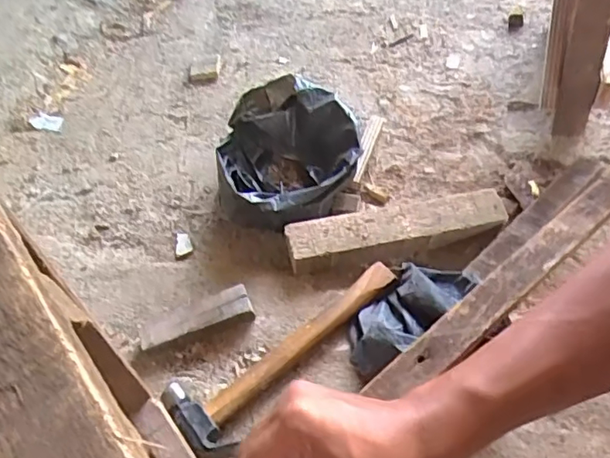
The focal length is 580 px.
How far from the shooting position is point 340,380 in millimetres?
543

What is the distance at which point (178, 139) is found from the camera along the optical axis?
782 millimetres

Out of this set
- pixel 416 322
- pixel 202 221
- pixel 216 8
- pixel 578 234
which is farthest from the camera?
pixel 216 8

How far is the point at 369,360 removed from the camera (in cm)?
46.4

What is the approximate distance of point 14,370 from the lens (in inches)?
6.64

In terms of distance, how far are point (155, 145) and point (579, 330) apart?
601 mm

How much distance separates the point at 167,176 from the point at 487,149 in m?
0.408

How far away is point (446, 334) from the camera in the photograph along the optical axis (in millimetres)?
415

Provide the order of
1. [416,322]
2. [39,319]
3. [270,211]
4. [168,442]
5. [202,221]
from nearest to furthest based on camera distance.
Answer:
[39,319] < [168,442] < [416,322] < [270,211] < [202,221]

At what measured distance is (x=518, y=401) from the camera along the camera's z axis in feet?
1.079

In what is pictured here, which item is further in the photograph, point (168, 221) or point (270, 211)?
point (168, 221)

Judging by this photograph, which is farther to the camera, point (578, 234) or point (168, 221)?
point (168, 221)

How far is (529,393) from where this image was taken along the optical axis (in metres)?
0.327

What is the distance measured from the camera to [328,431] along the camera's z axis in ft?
1.028

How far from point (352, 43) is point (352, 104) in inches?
5.73

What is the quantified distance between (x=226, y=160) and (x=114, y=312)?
0.678 feet

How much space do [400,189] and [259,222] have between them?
0.596ft

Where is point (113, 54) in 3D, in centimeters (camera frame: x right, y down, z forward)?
(-30.6, -27.9, 93.0)

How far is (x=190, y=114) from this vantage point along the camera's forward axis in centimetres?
81.0

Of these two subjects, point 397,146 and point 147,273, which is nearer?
point 147,273

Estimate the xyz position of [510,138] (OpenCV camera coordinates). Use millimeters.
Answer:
(266, -116, 743)

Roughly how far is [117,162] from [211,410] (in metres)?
0.386

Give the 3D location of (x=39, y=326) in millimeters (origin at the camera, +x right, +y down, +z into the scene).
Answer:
(-80, 29, 176)
